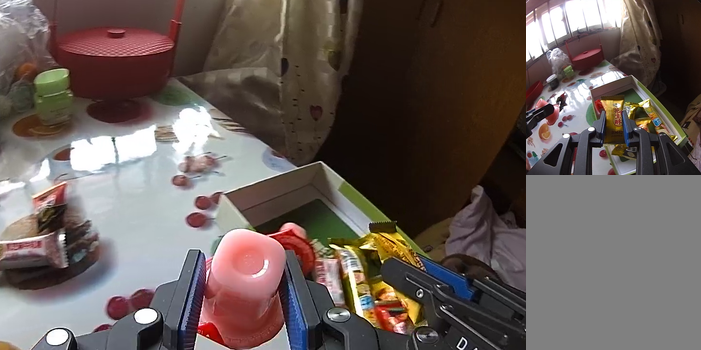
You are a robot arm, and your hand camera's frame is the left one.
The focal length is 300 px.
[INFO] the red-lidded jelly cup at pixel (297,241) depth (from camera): 22.9 centimetres.
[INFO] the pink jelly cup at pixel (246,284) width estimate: 2.5 centimetres.
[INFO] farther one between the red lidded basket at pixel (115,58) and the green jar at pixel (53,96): The red lidded basket.
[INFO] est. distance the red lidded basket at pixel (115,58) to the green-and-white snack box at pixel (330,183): 34.5 centimetres.
